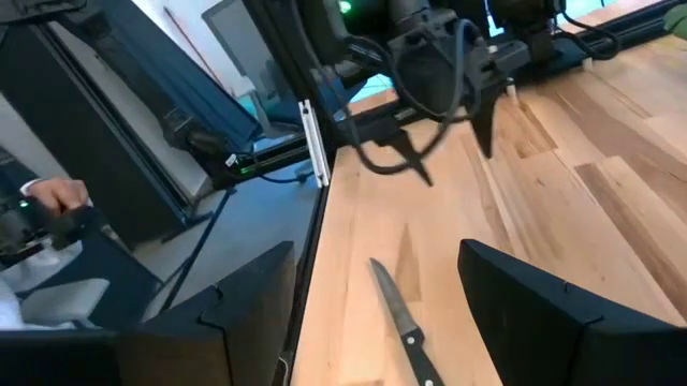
**How far is the knife in front of your fingers, counting only the gripper's forward direction? (Unit: cm)**
14.5

**L/R offset to the knife from the tips? (Unit: cm)**
4.3 to the right

**To have my jaws aim straight at the knife, which way in my camera view: up or down?**
down

